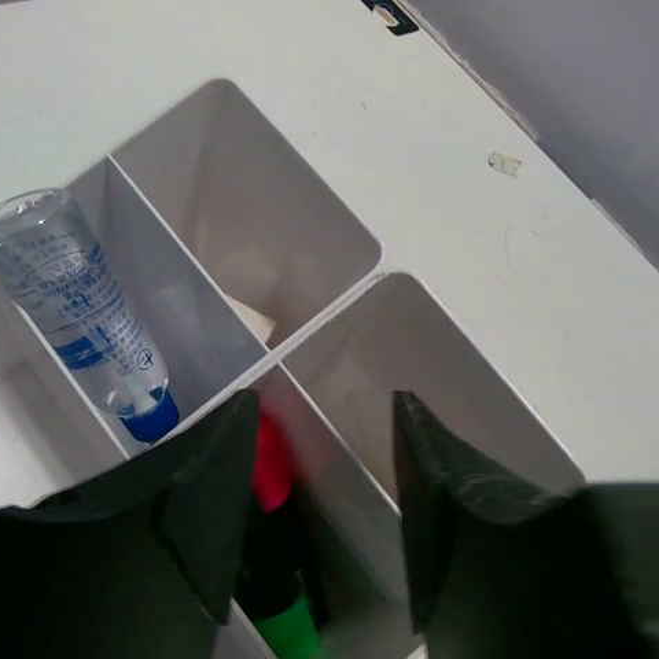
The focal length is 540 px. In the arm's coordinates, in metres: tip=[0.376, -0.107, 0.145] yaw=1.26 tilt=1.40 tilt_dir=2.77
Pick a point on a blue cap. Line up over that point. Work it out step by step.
Blue cap: at (150, 426)
Spot straight below the gripper: (298, 423)
Error right in the picture ≈ -0.043 m
Error up in the picture ≈ 0.018 m
Picture right, in the arm's axes = (cos(yaw), sin(yaw)) = (cos(1.26), sin(1.26)) = (0.306, 0.952)
Picture up, in the arm's axes = (-sin(yaw), cos(yaw)) = (-0.952, 0.306)
Move = error right × picture right + error up × picture up = -0.043 × (0.306, 0.952) + 0.018 × (-0.952, 0.306) = (-0.030, -0.035) m
Target = tip + move = (0.376, -0.107) + (-0.030, -0.035) = (0.346, -0.142) m
Distance to move = √((-0.030)² + (-0.035)²) = 0.046 m
Lined up already (within 0.02 m)? 0.046 ≥ 0.02, so no
